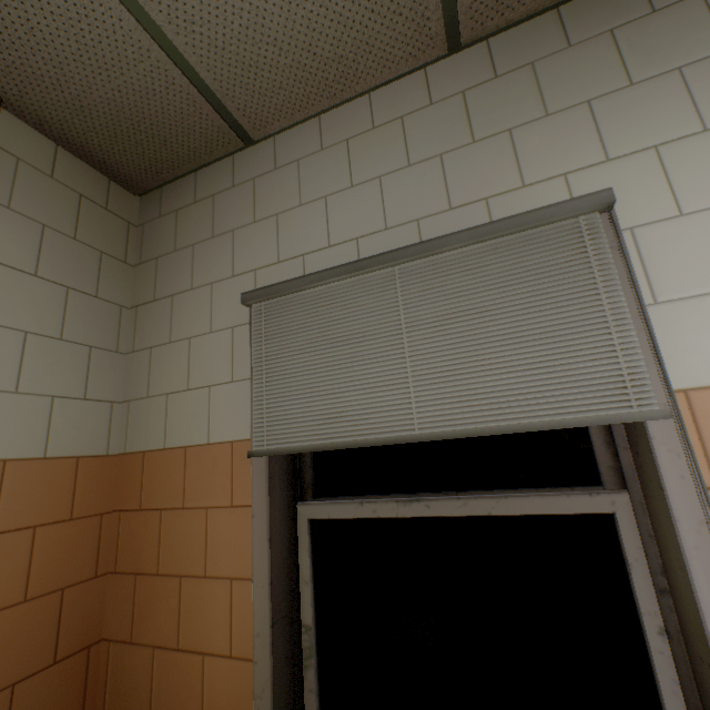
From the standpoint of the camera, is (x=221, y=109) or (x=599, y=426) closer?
(x=599, y=426)

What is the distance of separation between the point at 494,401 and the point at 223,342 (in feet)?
3.80

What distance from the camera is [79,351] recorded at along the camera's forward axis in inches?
63.5

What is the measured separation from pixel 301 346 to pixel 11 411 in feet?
3.71

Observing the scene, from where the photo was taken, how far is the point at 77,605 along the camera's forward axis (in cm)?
144

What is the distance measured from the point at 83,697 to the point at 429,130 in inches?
104

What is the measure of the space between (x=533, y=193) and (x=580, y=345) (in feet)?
1.87

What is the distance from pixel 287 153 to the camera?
170 cm

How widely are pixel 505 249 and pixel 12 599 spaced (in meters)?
2.09

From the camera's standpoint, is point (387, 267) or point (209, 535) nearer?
point (387, 267)

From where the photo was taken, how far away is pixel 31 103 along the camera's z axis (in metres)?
1.49

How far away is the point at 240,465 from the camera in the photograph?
1.42 meters

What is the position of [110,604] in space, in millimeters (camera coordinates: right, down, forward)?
(-1047, 1066, 1520)

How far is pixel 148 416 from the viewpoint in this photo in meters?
1.67

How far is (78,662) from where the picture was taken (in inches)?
55.3

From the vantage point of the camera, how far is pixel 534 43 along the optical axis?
4.38 ft

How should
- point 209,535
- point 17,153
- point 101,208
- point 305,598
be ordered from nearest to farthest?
point 305,598
point 209,535
point 17,153
point 101,208

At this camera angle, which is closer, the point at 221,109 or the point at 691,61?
the point at 691,61

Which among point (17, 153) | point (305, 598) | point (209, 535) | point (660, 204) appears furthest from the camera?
point (17, 153)

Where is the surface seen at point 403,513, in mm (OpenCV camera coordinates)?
(170, 556, 1248)

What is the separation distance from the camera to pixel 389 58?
1.44 metres

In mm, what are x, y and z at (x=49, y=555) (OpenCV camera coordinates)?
(-1188, 778, 1380)

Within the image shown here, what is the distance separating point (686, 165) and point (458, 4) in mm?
958
